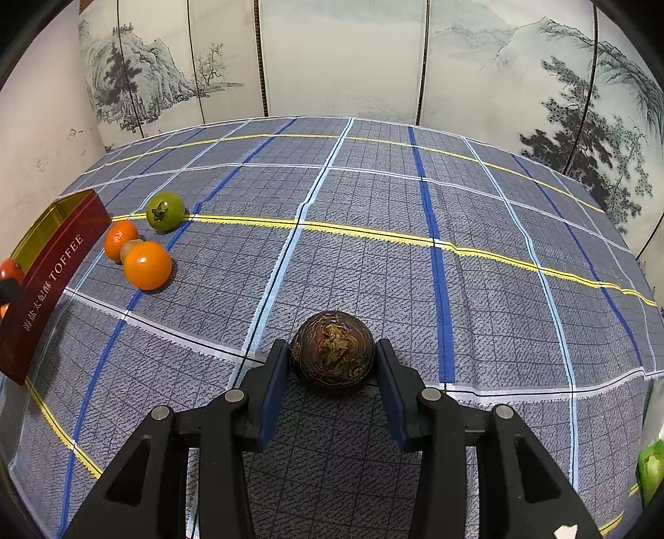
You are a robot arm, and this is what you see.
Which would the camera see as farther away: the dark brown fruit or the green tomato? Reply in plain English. Looks like the green tomato.
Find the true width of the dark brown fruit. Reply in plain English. Probably around 37 millimeters.
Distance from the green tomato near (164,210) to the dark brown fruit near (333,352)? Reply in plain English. They're about 182 millimeters apart.
